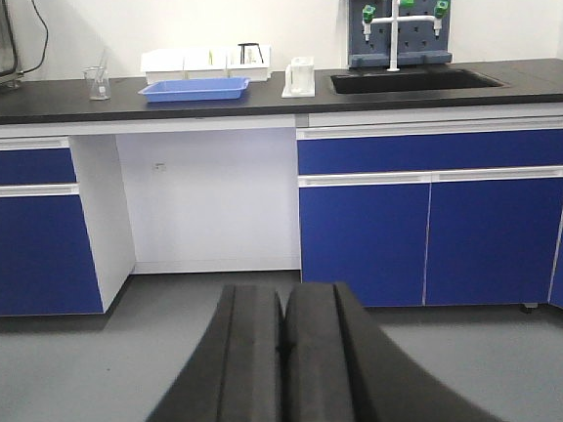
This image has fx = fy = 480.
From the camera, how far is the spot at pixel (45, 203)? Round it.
1.51 meters
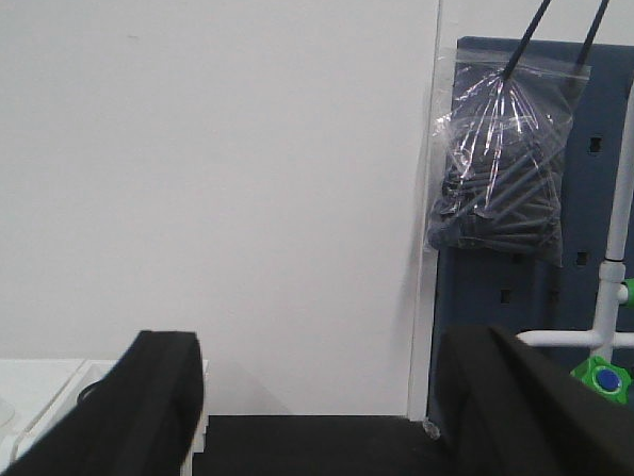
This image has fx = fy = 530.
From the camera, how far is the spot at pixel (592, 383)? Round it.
0.43 meters
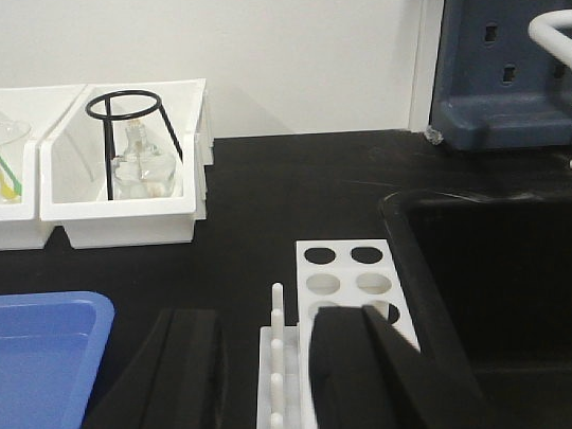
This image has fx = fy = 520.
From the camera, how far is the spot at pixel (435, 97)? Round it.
0.74 meters
